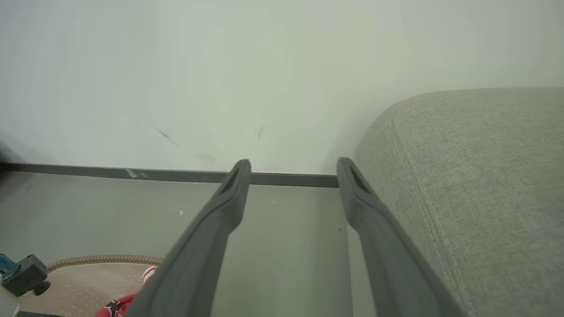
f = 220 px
Prompt: Can you tell how far the surface at (262, 194) is from the camera?
Response: 59.5cm

Prompt: How far is the surface at (437, 147) to the dark baseboard at pixel (132, 174)?
Response: 78.2cm

Prompt: Given 30cm, is the dark baseboard at pixel (132, 174) nearer the camera than that? Answer yes or no.
Response: no

Prompt: Which one is more distant from the lens: the surface at (87, 79) or the surface at (507, 49)?
Response: the surface at (87, 79)

